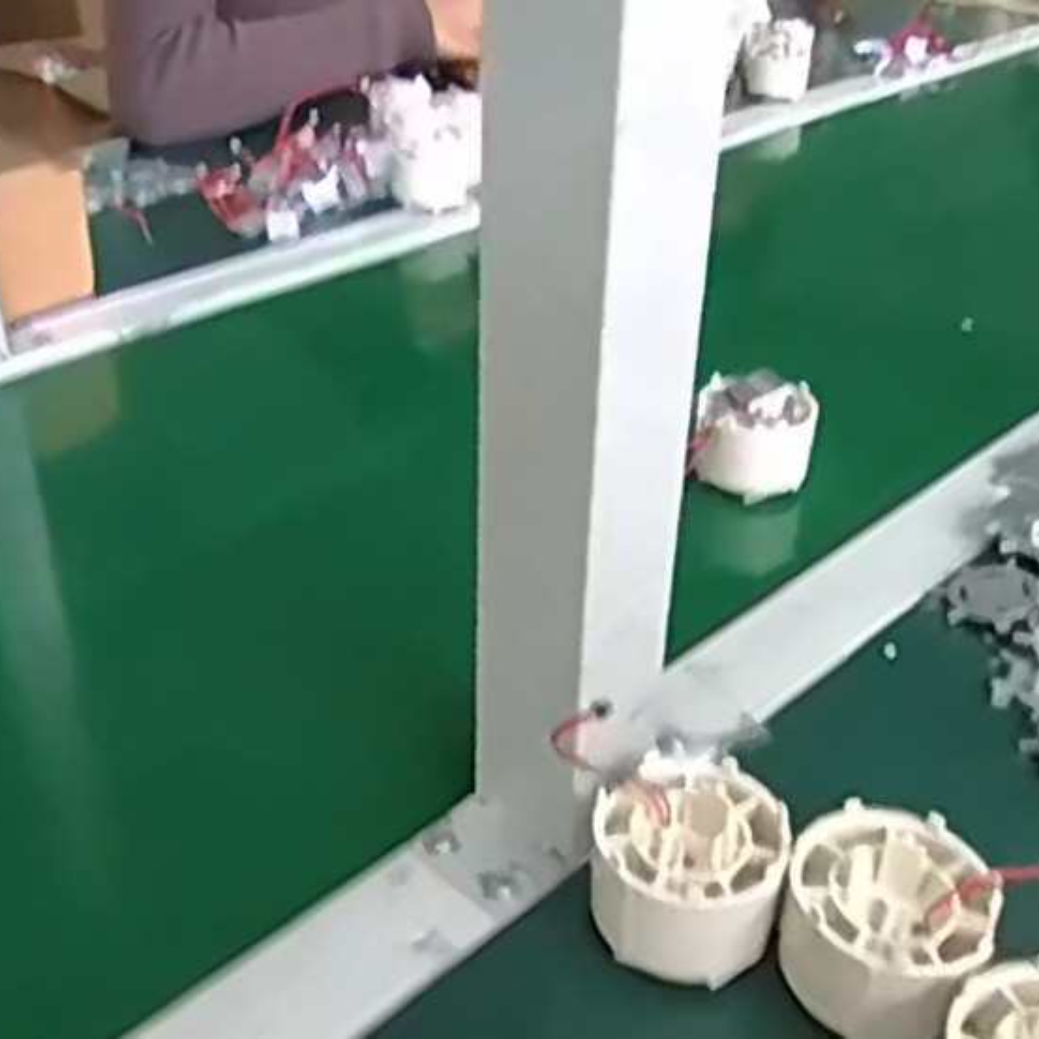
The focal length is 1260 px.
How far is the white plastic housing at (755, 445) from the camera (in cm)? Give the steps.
Endpoints: (755, 370), (755, 504)
Actual span ≈ 5.9 cm
Span in the image = 504 - 370 = 134 px
Depth = focal length · actual span / span in the image = 1260 · 5.9 / 134 = 55.5 cm
